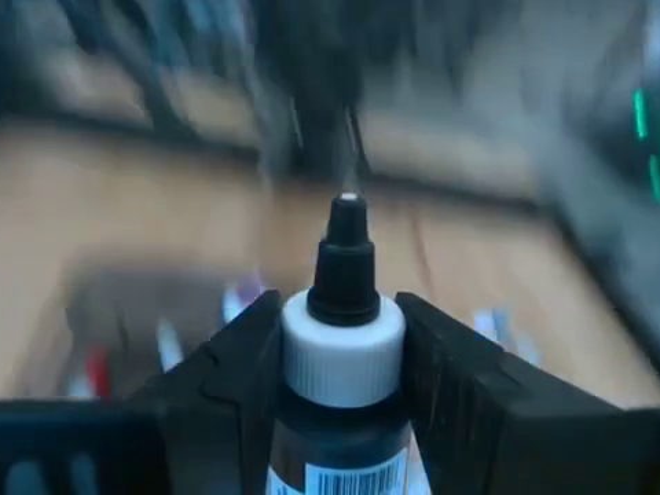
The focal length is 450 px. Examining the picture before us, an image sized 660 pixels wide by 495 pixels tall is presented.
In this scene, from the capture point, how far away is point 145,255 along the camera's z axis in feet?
1.27

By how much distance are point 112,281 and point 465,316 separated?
33.5cm

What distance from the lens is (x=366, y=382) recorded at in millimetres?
83

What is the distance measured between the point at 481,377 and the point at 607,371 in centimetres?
47.3

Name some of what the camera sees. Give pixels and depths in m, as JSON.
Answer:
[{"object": "dark food coloring bottle", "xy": [338, 360], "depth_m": 0.081}]

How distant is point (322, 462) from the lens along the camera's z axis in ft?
0.27

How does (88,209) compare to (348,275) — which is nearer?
(348,275)

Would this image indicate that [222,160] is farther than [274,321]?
Yes

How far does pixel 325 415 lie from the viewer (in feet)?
0.28

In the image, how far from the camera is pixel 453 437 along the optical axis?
7.6cm

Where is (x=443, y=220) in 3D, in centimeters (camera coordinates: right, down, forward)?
(14.2, -3.4, 57.1)

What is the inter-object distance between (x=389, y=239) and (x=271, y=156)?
0.574 ft

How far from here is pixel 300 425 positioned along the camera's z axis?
0.273ft

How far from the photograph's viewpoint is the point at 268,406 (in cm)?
8.3

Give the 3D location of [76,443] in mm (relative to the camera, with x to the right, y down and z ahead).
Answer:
(-20, 15, 32)

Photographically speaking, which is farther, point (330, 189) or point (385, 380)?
point (330, 189)

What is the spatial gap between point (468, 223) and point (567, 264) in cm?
13.2

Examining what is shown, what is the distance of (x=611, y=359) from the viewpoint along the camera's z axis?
0.47 metres
